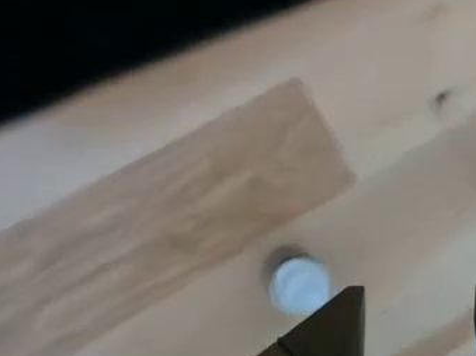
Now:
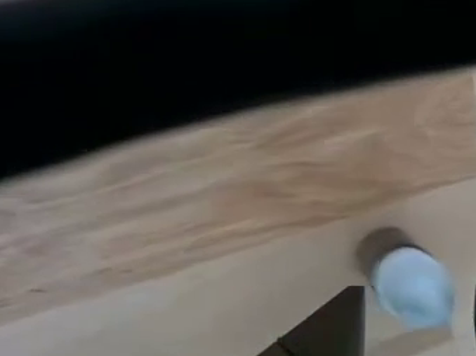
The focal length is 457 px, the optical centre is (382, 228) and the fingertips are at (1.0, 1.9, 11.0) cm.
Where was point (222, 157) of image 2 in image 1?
[136, 223]
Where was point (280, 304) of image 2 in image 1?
[211, 332]
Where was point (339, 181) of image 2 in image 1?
[235, 219]
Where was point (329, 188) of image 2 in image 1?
[229, 227]
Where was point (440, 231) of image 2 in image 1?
[328, 240]
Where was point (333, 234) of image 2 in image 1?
[240, 264]
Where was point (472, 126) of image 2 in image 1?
[331, 150]
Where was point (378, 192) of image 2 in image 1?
[268, 221]
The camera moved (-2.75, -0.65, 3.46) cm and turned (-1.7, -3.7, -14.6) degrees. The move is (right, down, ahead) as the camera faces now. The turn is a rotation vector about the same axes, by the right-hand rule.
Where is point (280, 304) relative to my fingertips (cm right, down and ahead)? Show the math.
Match in image 1: (211, 332)
Lens distortion: small
Without the rotation = (211, 332) rotated by (1.7, 3.7, 14.6) degrees = (226, 274)
Shift in x = 226 - 280 = -54 px
Pixels from centre = 226 - 382 = -156 px
Depth = (focal length * move right - pixels from centre * move ahead) / shift = (457 * (-2.75) - (-156) * 3.46) / (-54) = (-1256.75 - (-539.76)) / (-54) = -716.99 / (-54) = 13.3 cm
Right of the camera = (x - centre x) * depth / focal length = (280 - 382) * 13.3 / 457 = -3.0 cm
Down from the camera = (y - centre y) * depth / focal length = (304 - 228) * 13.3 / 457 = 2.2 cm
From the fingertips = (right, down, depth) - fingertips = (-3.0, 2.2, 13.3) - (1.0, 1.9, 11.0) = (-4.0, 0.3, 2.3) cm
Between the fingers? no
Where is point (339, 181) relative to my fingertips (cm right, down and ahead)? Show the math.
Match in image 1: (235, 219)
Lens distortion: small
Without the rotation = (235, 219) rotated by (1.7, 3.7, 14.6) degrees = (275, 173)
Shift in x = 275 - 339 = -64 px
Pixels from centre = 275 - 382 = -107 px
Depth = (focal length * move right - pixels from centre * move ahead) / shift = (457 * (-2.75) - (-107) * 3.46) / (-64) = (-1256.75 - (-370.22)) / (-64) = -886.53 / (-64) = 13.9 cm
Right of the camera = (x - centre x) * depth / focal length = (339 - 382) * 13.9 / 457 = -1.3 cm
Down from the camera = (y - centre y) * depth / focal length = (181 - 228) * 13.9 / 457 = -1.4 cm
From the fingertips = (right, down, depth) - fingertips = (-1.3, -1.4, 13.9) - (1.0, 1.9, 11.0) = (-2.3, -3.3, 2.9) cm
Between the fingers? no
